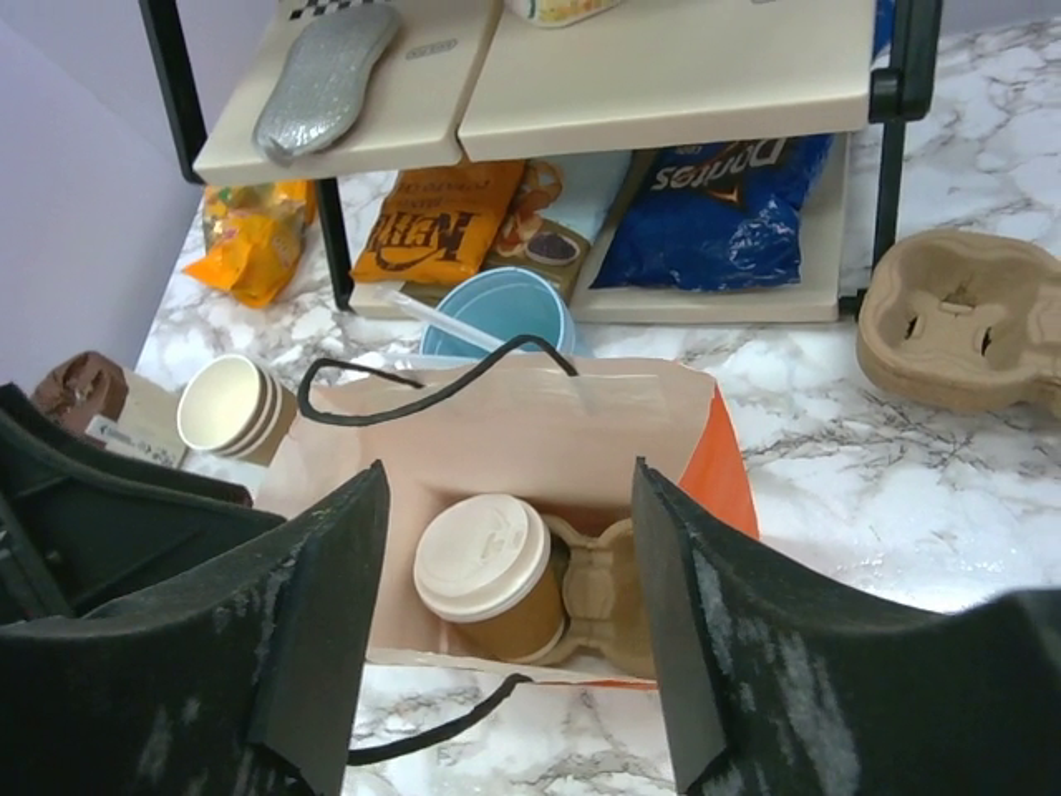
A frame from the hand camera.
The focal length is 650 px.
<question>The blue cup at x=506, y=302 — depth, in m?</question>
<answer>0.477 meters</answer>
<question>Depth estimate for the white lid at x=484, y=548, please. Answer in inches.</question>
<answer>15.9 inches</answer>
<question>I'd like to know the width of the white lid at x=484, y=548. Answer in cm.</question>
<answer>8.8 centimeters</answer>
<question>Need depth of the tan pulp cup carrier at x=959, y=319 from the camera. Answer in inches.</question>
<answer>17.2 inches</answer>
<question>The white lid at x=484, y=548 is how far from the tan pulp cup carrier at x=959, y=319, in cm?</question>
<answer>35.3 centimeters</answer>
